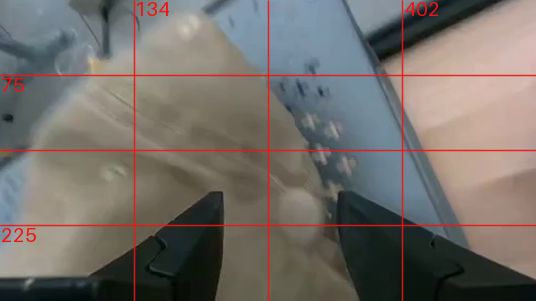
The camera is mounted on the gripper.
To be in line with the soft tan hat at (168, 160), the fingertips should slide 4 cm left.
